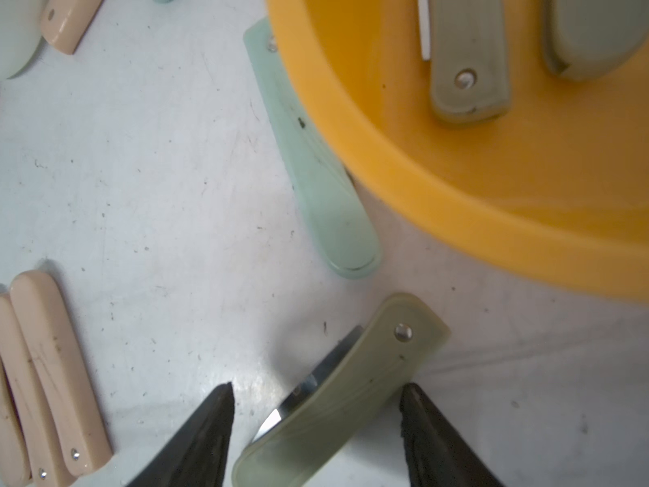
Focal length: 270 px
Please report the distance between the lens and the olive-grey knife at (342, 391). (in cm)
roughly 8.9 centimetres

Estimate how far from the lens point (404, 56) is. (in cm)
roughly 9.3 centimetres

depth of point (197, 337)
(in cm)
roughly 11.7 centimetres

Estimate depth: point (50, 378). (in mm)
roughly 126 millimetres

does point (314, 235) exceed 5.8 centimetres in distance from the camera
yes

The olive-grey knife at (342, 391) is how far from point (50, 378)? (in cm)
roughly 14.2 centimetres

